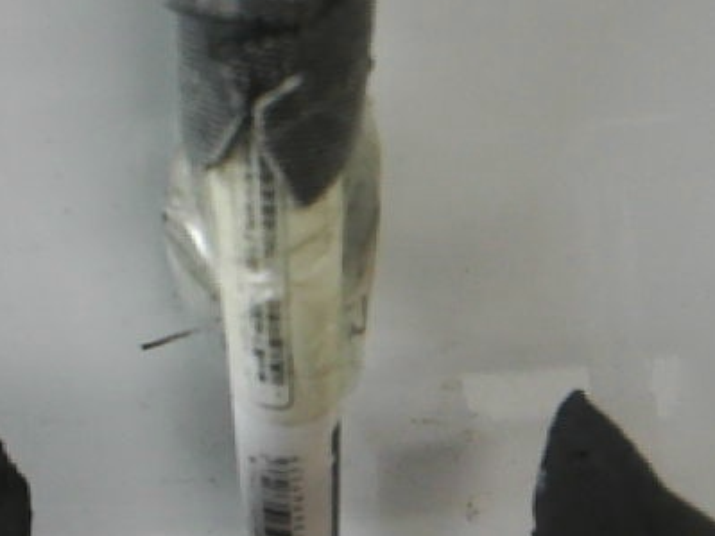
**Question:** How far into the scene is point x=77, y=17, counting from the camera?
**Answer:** 11.2 cm

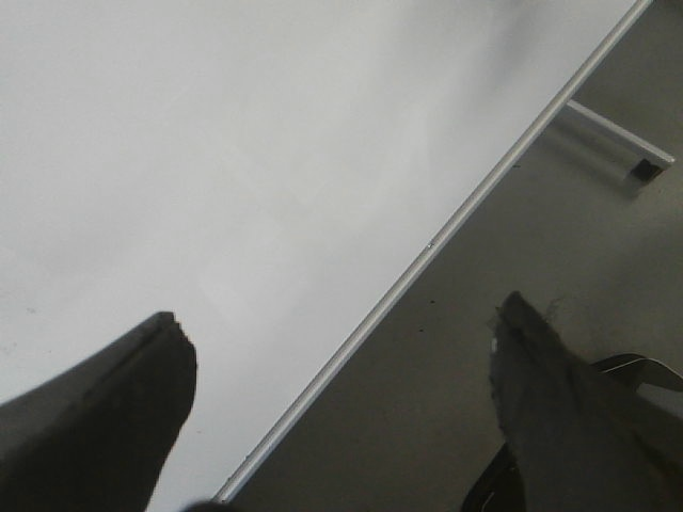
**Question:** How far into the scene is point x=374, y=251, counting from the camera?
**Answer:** 44.8 cm

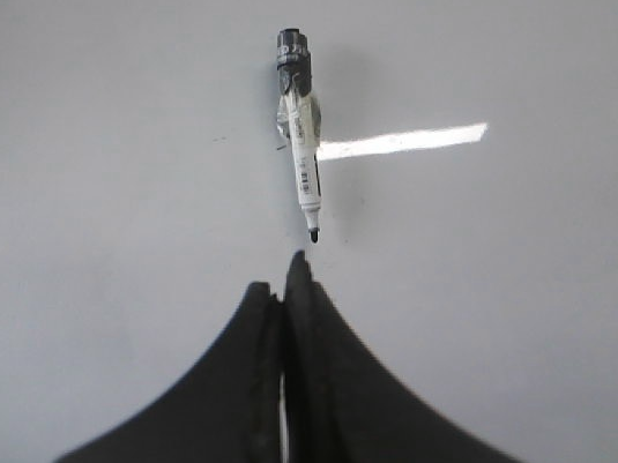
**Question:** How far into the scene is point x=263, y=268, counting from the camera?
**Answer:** 38.5 cm

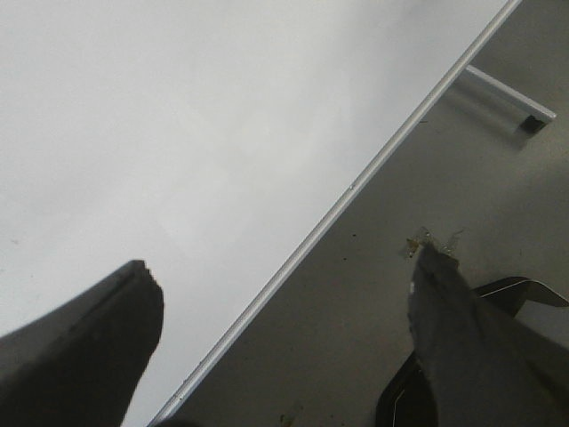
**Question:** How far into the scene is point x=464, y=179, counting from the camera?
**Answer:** 116.7 cm

